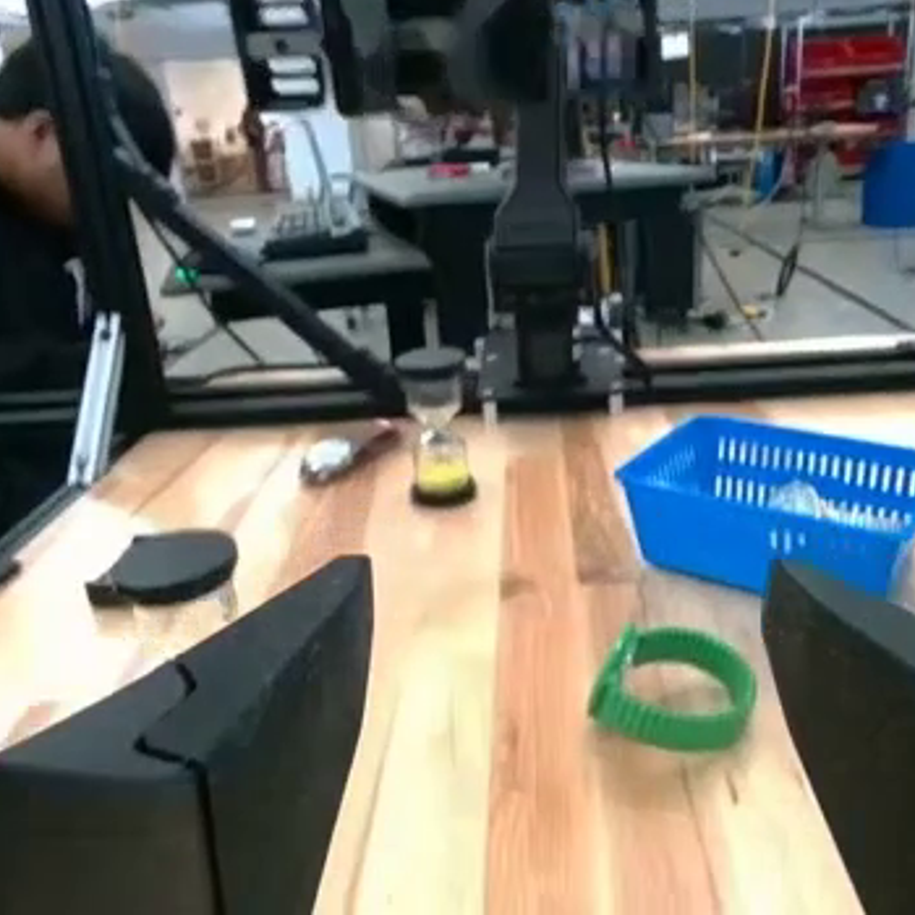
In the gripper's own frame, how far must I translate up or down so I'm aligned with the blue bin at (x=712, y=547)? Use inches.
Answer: Down: 6.0in.
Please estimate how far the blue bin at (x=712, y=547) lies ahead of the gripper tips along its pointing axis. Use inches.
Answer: Approx. 12.2in.
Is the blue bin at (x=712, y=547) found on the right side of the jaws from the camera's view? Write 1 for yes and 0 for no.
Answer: 1
